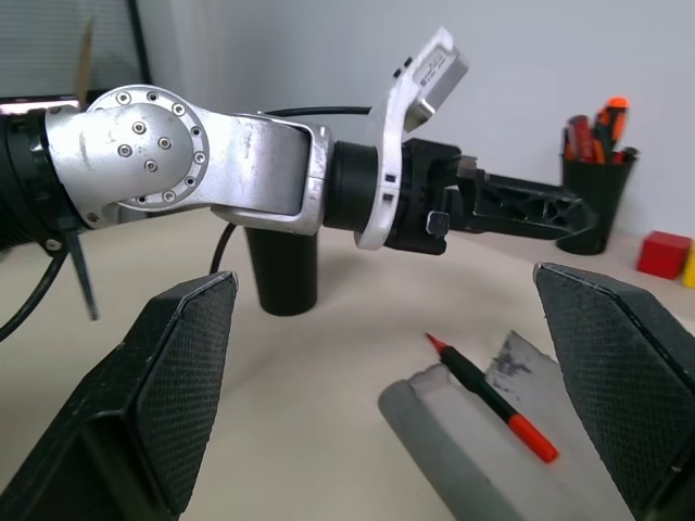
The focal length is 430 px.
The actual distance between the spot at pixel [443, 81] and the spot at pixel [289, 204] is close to 4.3 in.
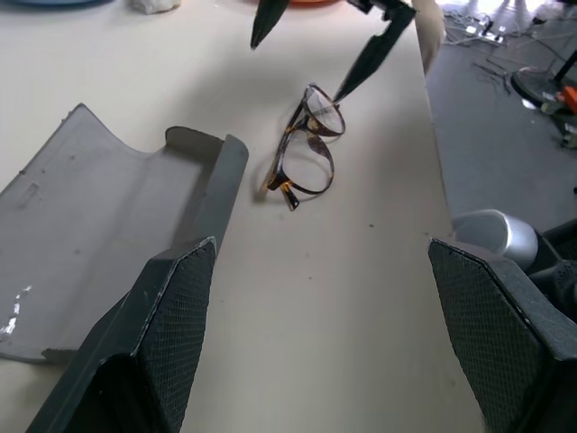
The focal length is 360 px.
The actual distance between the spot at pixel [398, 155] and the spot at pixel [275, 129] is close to 3.9 in.
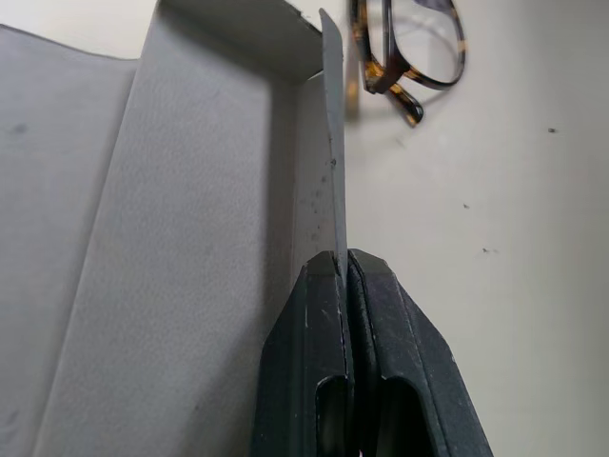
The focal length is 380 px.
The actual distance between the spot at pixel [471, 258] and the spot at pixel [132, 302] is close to 3.9 in.
